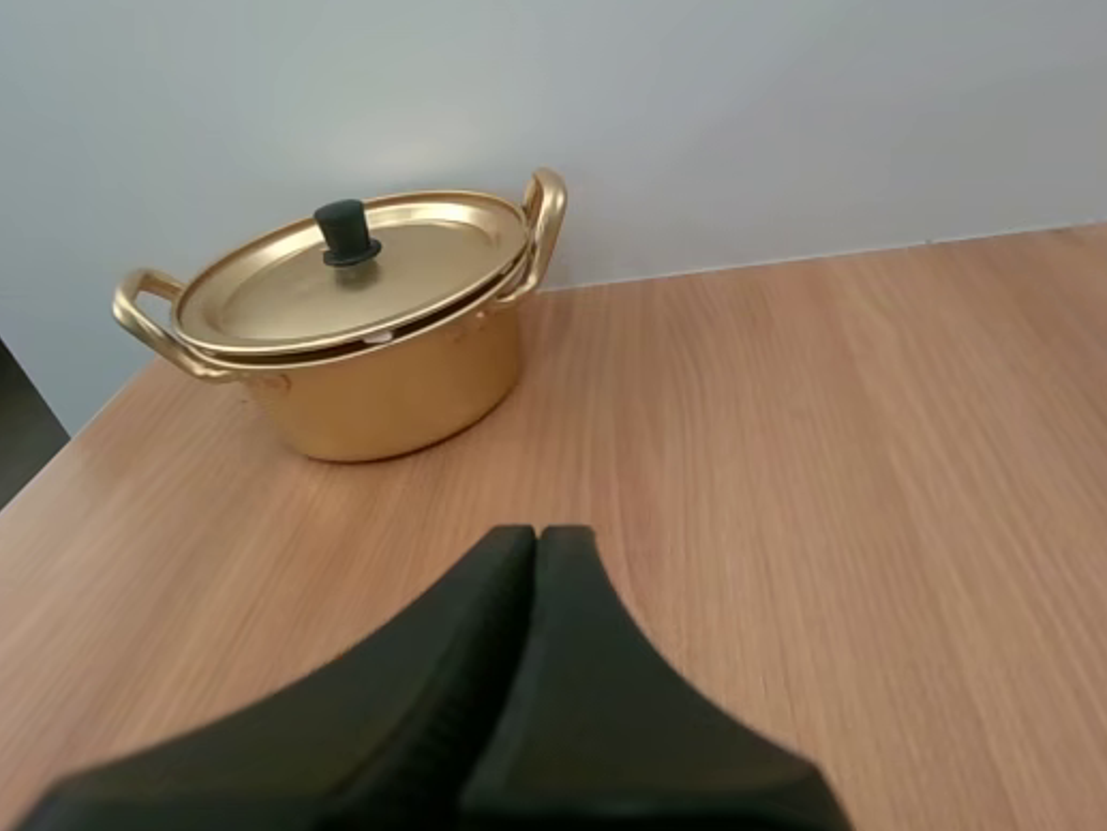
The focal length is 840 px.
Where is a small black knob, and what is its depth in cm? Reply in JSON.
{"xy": [343, 236], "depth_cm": 38.6}
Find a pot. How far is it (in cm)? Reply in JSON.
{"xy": [380, 399], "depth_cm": 36.0}
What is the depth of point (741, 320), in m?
0.442
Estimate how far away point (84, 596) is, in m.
0.341
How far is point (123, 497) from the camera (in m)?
0.399
